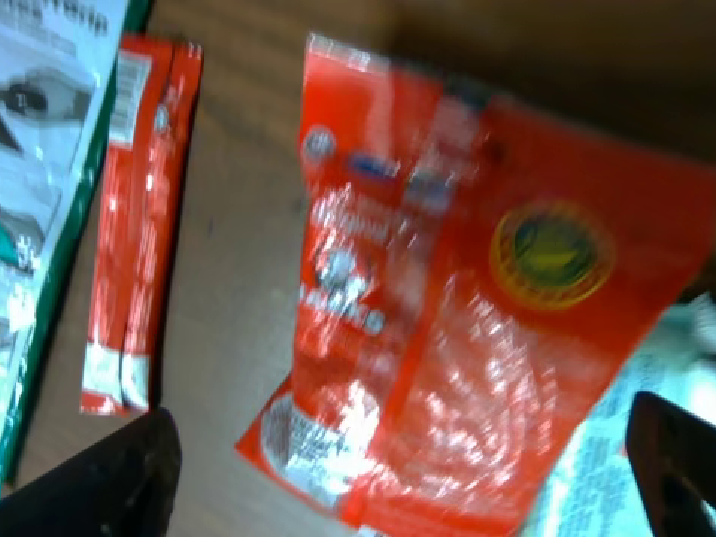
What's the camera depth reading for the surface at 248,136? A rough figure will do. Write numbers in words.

eighteen centimetres

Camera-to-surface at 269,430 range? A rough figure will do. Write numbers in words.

seventeen centimetres

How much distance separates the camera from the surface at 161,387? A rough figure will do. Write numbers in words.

twenty-one centimetres

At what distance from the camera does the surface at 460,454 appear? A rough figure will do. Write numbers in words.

fourteen centimetres

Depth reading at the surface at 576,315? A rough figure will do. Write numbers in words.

twelve centimetres

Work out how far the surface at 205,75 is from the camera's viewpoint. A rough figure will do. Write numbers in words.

nineteen centimetres

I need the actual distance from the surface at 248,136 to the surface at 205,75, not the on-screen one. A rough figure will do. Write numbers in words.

three centimetres

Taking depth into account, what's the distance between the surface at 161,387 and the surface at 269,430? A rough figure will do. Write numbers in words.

seven centimetres

